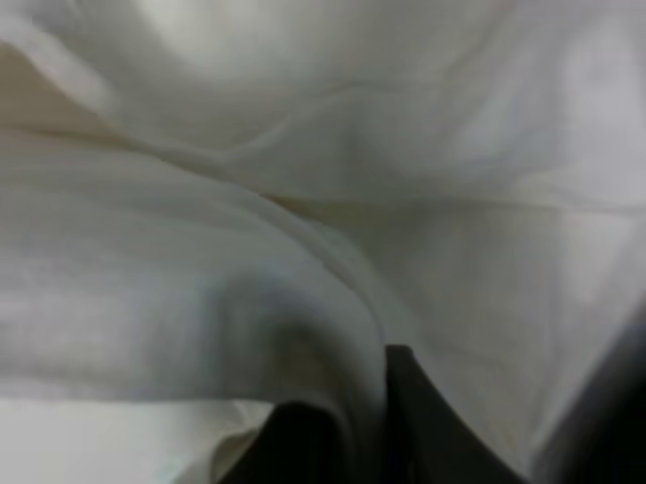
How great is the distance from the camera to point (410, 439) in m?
0.090

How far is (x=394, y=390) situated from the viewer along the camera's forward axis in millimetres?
103

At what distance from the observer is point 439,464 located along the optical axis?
8.2 centimetres

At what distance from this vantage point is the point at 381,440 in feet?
0.357
